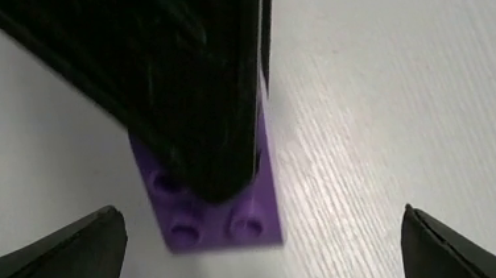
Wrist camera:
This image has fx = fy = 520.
Find: distance between gripper tips and the purple lego.
1 in
